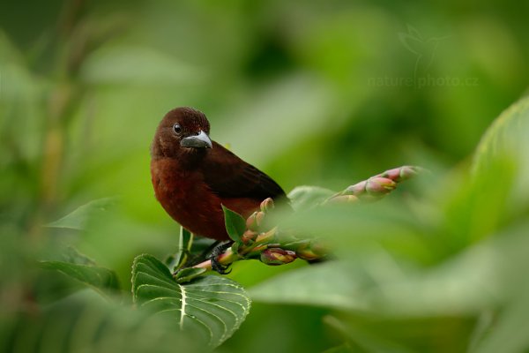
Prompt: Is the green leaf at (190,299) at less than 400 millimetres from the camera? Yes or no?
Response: No

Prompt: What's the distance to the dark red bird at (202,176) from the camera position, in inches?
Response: Maybe 33.8 inches.

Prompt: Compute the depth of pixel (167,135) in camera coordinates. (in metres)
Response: Roughly 0.845 metres.

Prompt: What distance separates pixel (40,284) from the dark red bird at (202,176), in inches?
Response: Somewhere around 6.1 inches.

